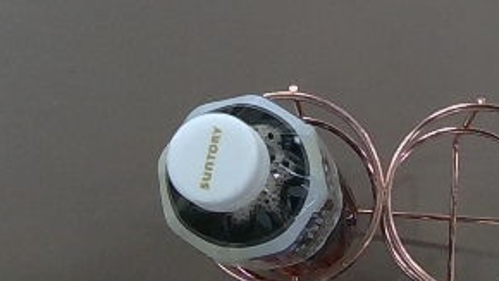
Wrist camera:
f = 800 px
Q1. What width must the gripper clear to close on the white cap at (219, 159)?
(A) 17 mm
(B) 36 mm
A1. (B) 36 mm

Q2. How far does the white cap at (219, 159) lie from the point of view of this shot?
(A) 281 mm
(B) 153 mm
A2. (A) 281 mm

